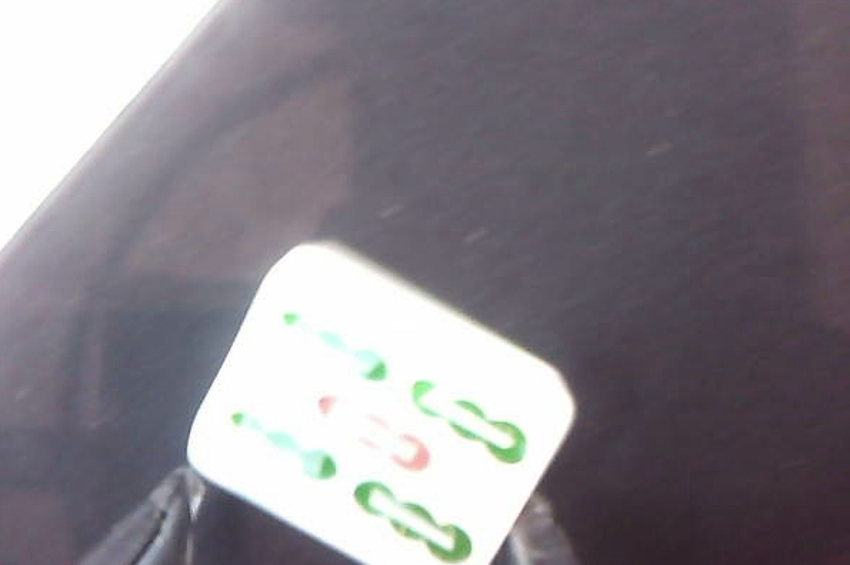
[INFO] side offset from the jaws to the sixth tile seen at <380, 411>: Right by 0.6 cm.
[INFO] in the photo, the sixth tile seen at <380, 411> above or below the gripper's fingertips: Above.
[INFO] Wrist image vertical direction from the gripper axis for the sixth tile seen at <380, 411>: Up.
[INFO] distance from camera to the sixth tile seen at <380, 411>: 8.6 cm.
